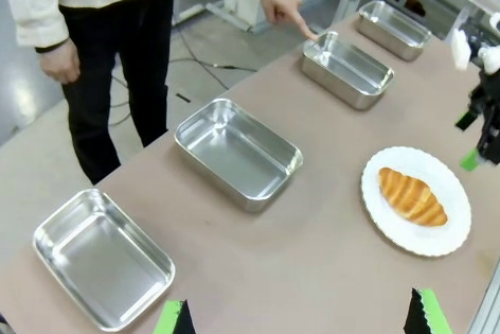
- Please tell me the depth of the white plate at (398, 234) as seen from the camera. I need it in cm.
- 60.5 cm
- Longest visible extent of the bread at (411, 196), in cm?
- 14.3 cm
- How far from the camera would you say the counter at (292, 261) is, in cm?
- 56.3 cm
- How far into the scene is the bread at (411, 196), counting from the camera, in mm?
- 622 mm
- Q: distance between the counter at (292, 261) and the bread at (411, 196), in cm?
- 23.4 cm
